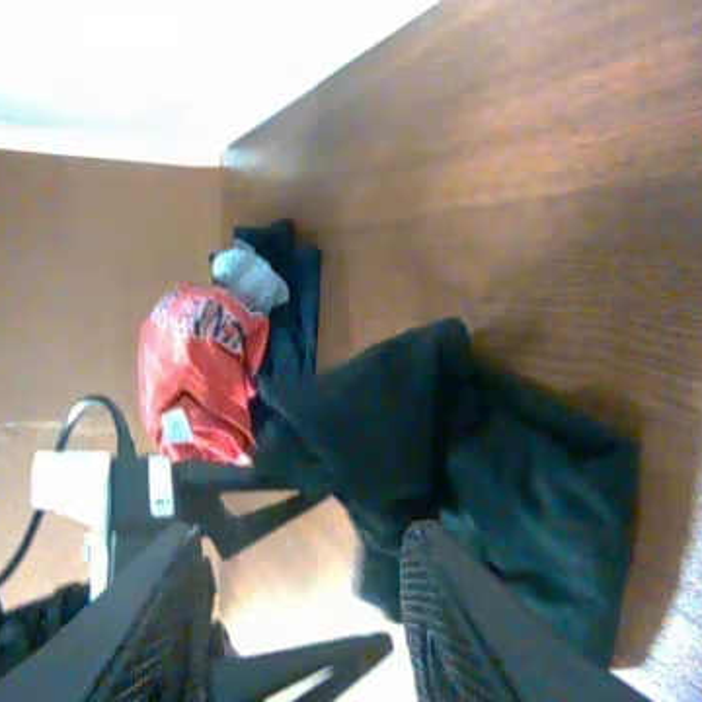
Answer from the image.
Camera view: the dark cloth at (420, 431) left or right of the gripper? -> right
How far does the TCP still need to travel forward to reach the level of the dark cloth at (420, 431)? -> 246 mm
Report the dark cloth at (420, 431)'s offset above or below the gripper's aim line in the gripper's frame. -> 127 mm down
